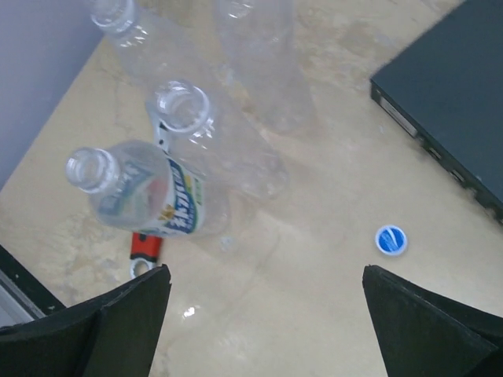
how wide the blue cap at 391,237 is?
Roughly 3.1 cm.
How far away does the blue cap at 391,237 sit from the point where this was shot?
Looks like 33.4 cm.
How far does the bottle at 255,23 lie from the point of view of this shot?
It's roughly 24.6 cm from the lens.
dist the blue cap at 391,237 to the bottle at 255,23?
Somewhere around 22.9 cm.
